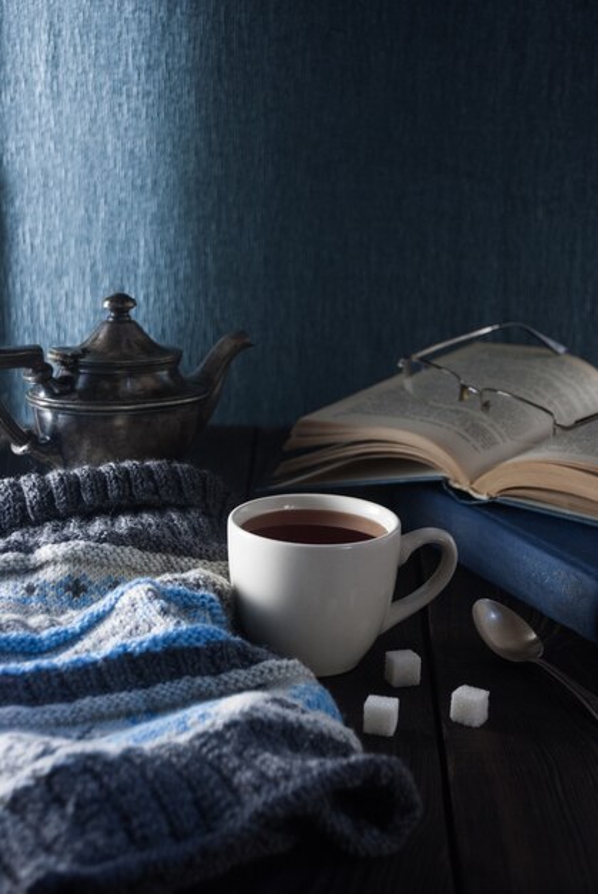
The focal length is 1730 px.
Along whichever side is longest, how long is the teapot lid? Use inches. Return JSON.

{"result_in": 2.9}

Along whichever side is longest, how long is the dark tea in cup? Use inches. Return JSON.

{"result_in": 2.7}

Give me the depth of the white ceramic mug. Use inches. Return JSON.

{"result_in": 30.5}

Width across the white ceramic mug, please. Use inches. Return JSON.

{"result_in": 3.2}

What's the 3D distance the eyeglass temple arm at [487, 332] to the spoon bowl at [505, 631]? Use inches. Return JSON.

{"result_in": 14.3}

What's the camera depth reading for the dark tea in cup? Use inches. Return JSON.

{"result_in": 32.7}

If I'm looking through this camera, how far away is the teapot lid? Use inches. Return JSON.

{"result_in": 38.8}

